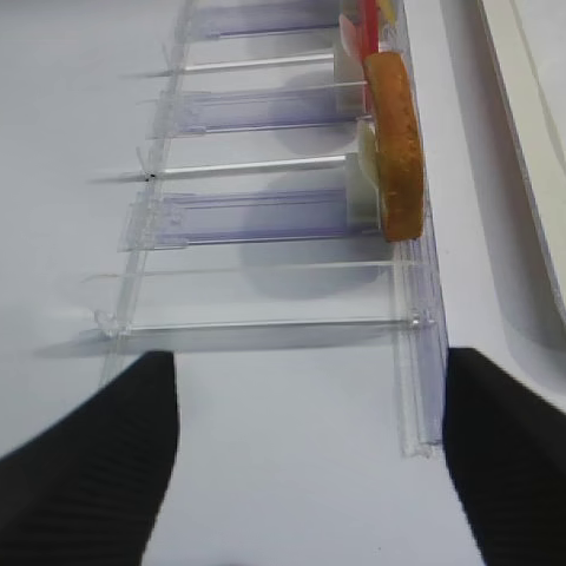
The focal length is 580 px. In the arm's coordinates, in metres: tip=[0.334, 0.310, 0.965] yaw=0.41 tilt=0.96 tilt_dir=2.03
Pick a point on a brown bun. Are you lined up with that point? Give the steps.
Brown bun: at (397, 142)
Spot straight below the gripper: (334, 519)
Gap right in the picture ≈ 0.037 m
Gap up in the picture ≈ 0.143 m
Picture right, in the arm's axes = (cos(yaw), sin(yaw)) = (cos(0.41), sin(0.41)) = (0.917, 0.399)
Picture up, in the arm's axes = (-sin(yaw), cos(yaw)) = (-0.399, 0.917)
Move = gap right × picture right + gap up × picture up = 0.037 × (0.917, 0.399) + 0.143 × (-0.399, 0.917) = (-0.023, 0.146) m
New position = tip + move = (0.334, 0.310) + (-0.023, 0.146) = (0.311, 0.456) m
Distance to move = √((-0.023)² + 0.146²) = 0.148 m
Lined up (within 0.02 m)? 0.148 ≥ 0.02, so no
